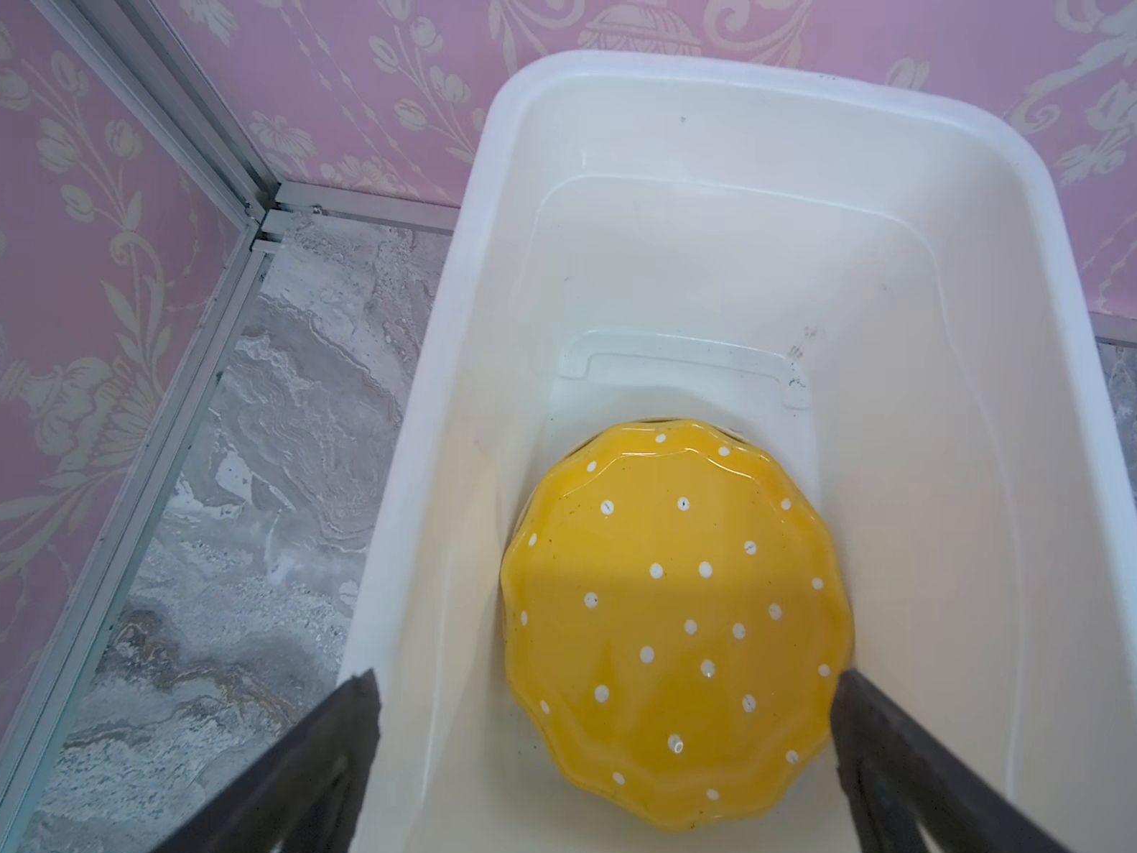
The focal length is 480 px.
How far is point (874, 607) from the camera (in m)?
0.255
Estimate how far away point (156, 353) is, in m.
0.374
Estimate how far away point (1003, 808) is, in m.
0.062
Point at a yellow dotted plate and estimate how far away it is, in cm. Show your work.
Location: (673, 627)
Edge pixels: (505, 639), (852, 612)
Apparent size = √((852 − 505)² + (639 − 612)²) = 348 px
Real size ≈ 16.7 cm
Distance = focal length × real size ÷ apparent size = 480 × 16.7 ÷ 348 = 23.0 cm
